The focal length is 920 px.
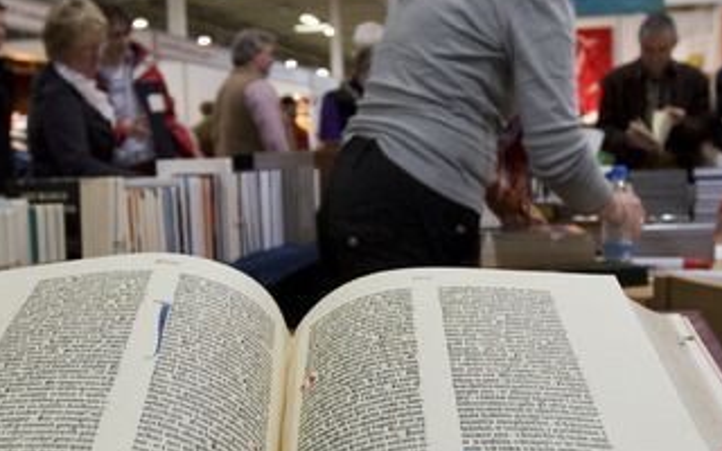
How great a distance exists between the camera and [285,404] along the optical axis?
23.3 inches

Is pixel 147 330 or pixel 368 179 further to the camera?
pixel 368 179

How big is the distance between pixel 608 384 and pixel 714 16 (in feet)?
21.8

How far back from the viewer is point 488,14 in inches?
65.3

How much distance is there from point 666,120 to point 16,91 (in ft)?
8.38

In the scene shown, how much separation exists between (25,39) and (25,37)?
0.03 metres

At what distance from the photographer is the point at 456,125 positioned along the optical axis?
1.73 meters

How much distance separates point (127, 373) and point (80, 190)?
180cm

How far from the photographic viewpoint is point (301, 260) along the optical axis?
2996 millimetres

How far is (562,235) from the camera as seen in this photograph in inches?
81.6

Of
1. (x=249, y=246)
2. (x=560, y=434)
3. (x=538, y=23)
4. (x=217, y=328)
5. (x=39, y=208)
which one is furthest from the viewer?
(x=249, y=246)

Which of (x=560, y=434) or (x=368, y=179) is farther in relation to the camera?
(x=368, y=179)

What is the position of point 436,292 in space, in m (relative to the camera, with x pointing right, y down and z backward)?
(0.05, 0.05, -0.64)

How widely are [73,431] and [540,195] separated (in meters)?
2.90

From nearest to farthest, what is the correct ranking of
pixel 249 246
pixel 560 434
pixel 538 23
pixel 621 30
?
pixel 560 434
pixel 538 23
pixel 249 246
pixel 621 30

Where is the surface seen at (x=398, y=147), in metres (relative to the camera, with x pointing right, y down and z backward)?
(0.07, -0.15, -1.75)

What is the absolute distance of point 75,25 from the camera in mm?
2873

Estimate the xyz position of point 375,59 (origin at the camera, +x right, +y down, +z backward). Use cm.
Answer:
(3, -33, -183)

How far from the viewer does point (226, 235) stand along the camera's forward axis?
9.39ft

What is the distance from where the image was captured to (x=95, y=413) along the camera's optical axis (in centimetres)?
47

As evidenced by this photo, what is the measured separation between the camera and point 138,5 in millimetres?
15321

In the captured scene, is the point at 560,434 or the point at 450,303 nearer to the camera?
the point at 560,434

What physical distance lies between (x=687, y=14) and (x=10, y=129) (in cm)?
533
